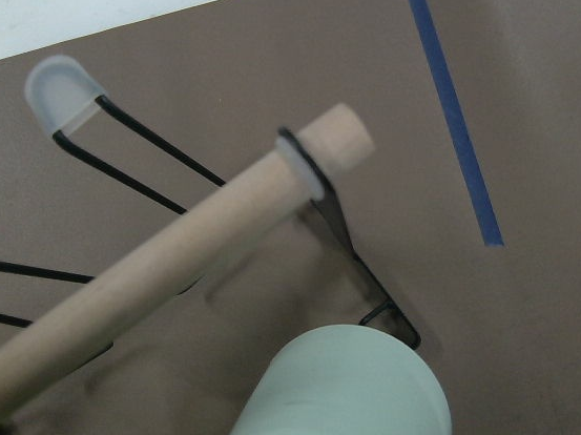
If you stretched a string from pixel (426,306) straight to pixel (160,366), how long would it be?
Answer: 15.5 cm
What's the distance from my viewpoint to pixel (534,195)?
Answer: 27.3 cm
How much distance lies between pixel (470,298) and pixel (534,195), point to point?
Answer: 7.0 cm
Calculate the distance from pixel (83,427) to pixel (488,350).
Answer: 23.1 cm
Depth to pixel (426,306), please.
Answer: 27.0 cm
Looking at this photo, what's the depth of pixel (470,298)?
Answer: 26.8 cm
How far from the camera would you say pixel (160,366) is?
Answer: 28.4 cm
